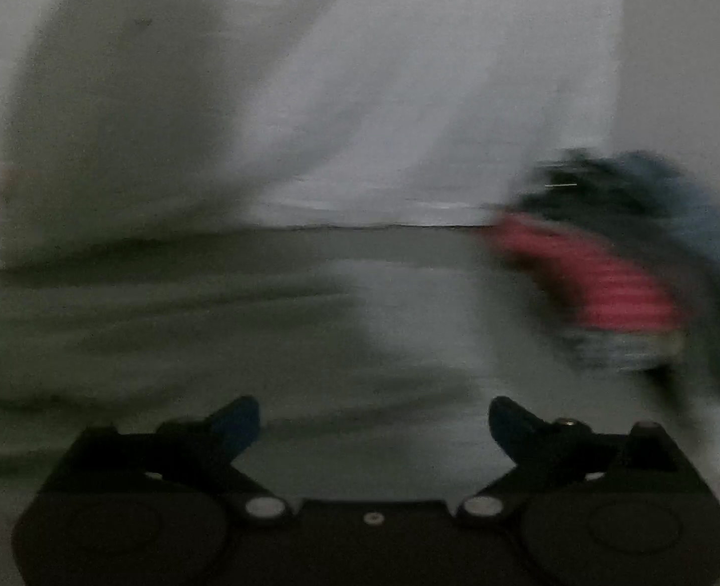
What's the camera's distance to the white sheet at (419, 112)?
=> 401 mm
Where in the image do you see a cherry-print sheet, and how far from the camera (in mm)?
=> There isn't a cherry-print sheet in this view.
